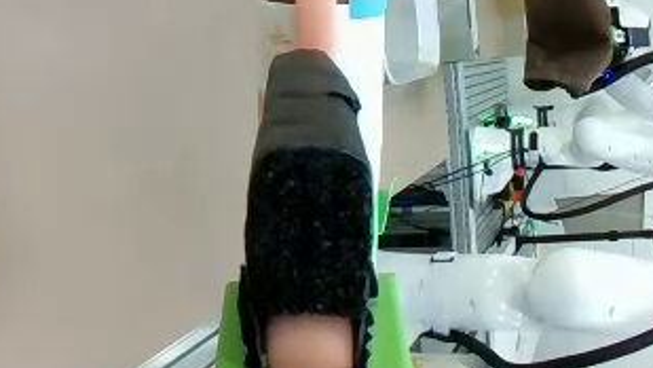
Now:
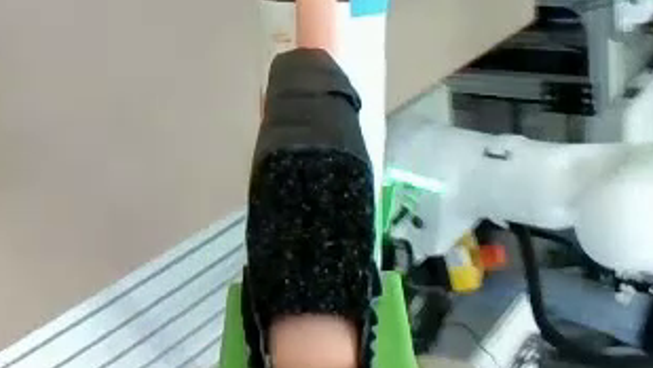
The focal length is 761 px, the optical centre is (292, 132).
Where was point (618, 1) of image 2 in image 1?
[476, 172]
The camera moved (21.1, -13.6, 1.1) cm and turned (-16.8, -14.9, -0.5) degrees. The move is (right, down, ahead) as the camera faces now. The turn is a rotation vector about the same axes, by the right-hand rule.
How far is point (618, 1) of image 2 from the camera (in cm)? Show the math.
In image 1: (476, 172)
Lens distortion: too large to triangulate
Depth by eye ≈ 195.2 cm
